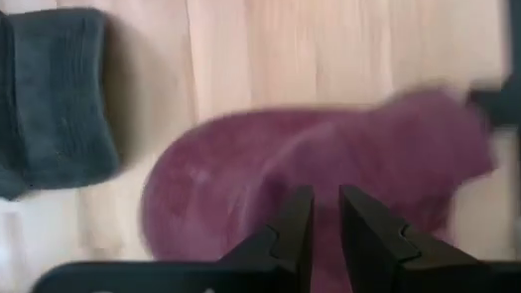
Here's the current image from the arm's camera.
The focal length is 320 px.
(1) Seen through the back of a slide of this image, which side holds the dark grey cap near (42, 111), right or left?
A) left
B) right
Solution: B
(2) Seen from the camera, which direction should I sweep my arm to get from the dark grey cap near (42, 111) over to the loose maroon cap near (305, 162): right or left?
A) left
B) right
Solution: B
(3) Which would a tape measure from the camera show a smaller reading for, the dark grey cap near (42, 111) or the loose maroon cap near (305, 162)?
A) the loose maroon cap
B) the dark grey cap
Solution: A
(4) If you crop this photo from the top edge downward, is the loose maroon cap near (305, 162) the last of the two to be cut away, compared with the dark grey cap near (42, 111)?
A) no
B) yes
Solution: B
